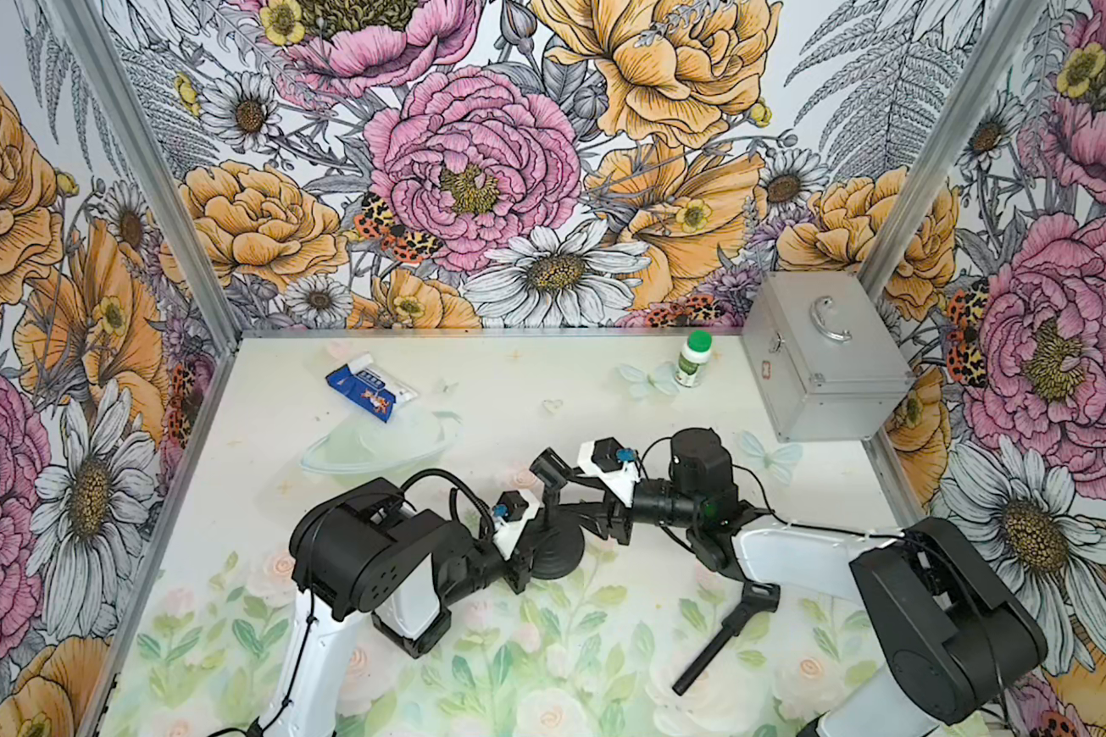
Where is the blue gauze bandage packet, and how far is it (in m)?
(380, 395), 1.097 m
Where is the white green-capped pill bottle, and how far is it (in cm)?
(696, 351), 109.6 cm
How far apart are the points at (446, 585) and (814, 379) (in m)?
0.619
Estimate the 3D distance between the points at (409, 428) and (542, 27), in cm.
63.9
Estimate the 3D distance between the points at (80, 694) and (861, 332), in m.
1.241
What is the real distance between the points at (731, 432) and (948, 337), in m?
0.349
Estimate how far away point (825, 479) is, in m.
1.020
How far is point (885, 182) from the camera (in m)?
1.032
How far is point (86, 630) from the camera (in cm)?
86.0
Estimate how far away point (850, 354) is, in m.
1.002
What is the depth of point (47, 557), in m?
0.789
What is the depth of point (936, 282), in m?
1.014
